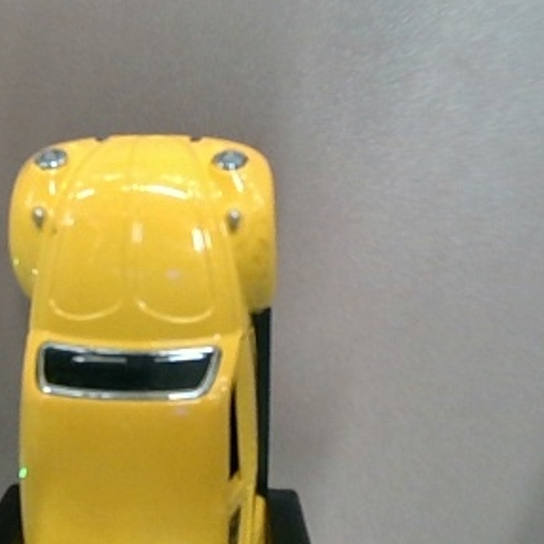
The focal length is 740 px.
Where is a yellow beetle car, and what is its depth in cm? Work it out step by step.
Location: (143, 235)
Opposite edges: (21, 407), (264, 407)
Size in pixels = 264 - 21 = 243 px
True size ~ 4.1 cm
Distance = focal length * true size / size in pixels = 740 * 4.1 / 243 = 12.5 cm
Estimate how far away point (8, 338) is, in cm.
21.1
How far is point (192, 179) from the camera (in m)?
0.121
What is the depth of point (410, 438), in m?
0.206
